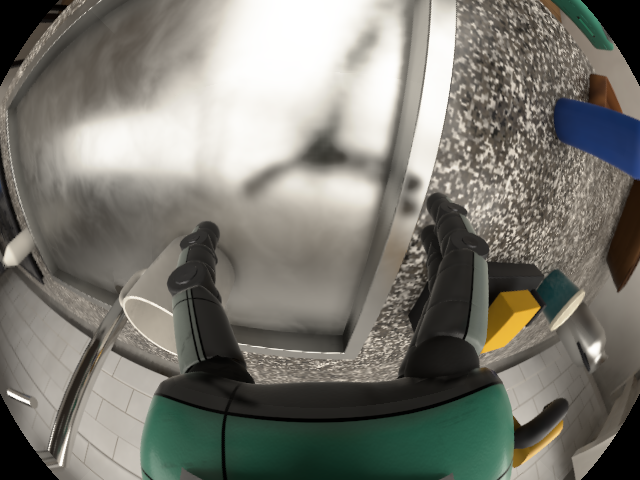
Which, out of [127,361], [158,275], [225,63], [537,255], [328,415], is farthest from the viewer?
[127,361]

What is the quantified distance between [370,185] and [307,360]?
307mm

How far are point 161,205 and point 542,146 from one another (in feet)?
1.37

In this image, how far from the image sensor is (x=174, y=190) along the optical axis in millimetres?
164

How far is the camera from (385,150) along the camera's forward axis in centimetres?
15.0

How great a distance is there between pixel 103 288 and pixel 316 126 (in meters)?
0.47

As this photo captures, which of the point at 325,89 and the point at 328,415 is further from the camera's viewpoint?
the point at 325,89

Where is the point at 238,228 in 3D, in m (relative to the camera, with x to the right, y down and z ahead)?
(-0.075, -0.011, 0.188)

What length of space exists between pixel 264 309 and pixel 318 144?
0.20 meters

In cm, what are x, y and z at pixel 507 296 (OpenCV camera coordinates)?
(21.1, 6.4, 16.9)

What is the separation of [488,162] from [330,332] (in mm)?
280

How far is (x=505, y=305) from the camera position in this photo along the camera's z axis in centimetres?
16.4

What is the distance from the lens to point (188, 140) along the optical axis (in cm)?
14.1

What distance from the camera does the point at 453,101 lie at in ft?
0.40

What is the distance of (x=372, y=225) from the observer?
18.7cm

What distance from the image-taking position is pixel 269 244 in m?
0.20

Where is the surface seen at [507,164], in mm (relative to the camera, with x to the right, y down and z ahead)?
(188, -76, 147)

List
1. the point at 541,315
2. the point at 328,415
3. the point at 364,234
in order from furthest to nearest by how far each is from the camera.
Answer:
the point at 541,315
the point at 364,234
the point at 328,415

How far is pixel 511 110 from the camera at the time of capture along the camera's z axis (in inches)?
4.59

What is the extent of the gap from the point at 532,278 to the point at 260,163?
370mm

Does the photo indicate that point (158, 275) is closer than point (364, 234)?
Yes

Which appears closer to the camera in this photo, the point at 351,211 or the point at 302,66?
the point at 302,66

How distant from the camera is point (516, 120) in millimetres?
121
